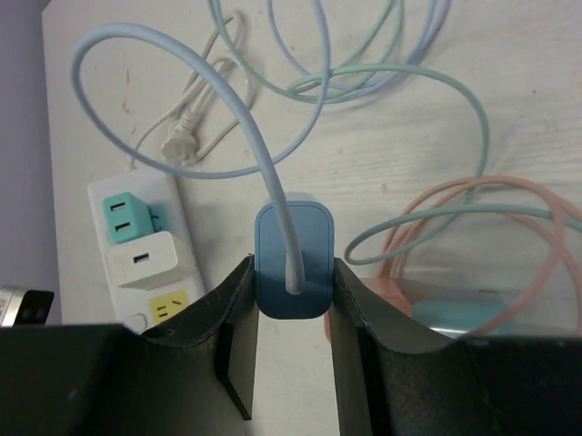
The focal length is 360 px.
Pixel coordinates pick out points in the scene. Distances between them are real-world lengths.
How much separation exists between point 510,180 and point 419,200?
0.156 ft

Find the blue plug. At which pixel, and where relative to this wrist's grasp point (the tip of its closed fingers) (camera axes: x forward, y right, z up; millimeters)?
[293, 259], offset (-31, 0, 6)

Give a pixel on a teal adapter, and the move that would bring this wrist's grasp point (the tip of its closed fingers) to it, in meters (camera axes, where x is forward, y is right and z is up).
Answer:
(125, 218), offset (0.130, -0.134, 0.022)

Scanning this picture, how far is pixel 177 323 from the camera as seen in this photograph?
0.253ft

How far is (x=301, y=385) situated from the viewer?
0.27 metres

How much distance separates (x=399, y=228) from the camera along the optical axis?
0.709 ft

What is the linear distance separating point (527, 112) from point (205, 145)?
0.25 meters

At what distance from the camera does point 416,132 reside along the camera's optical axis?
0.680ft

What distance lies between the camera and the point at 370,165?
0.746 ft

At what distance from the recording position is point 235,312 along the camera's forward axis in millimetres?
89

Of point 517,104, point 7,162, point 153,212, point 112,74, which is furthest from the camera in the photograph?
point 7,162

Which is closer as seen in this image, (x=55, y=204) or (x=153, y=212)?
(x=153, y=212)

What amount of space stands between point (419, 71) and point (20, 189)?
0.70 meters

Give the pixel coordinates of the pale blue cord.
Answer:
(227, 100)

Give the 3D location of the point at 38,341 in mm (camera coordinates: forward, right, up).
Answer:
(34, -25, -11)

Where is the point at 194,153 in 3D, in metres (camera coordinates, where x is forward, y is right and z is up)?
(0.346, -0.101, 0.068)

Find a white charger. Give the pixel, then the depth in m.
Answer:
[145, 263], 0.266 m

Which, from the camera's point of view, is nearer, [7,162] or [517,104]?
[517,104]

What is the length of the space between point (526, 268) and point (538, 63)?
0.323 feet

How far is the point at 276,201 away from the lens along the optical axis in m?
0.11

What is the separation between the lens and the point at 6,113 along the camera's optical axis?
614mm
